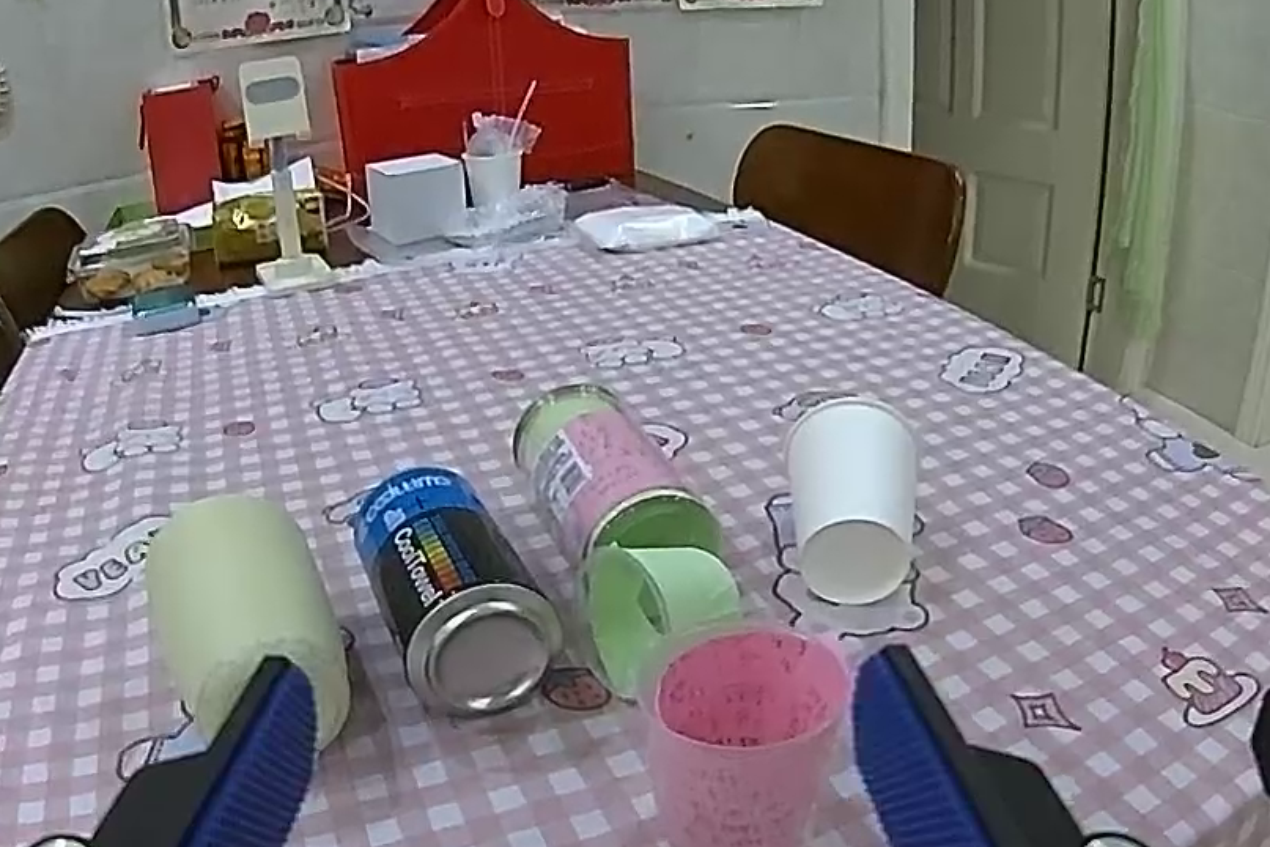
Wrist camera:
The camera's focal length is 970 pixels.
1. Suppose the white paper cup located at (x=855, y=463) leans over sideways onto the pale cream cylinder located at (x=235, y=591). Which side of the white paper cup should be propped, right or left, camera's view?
left
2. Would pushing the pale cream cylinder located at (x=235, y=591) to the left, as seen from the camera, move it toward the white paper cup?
no
